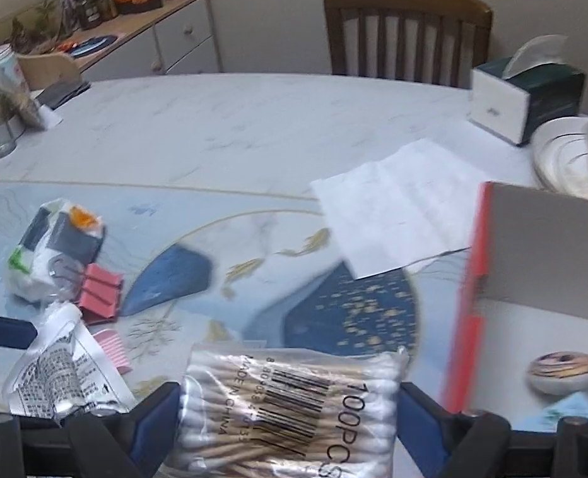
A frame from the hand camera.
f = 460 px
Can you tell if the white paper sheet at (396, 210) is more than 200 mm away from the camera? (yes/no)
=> yes
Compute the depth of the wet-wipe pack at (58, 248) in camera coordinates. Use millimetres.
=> 393 mm
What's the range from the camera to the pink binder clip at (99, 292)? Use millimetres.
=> 380 mm
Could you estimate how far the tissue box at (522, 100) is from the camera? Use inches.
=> 18.5 in
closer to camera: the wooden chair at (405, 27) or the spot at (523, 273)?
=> the spot at (523, 273)
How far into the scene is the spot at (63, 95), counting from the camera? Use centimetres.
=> 78.3 cm
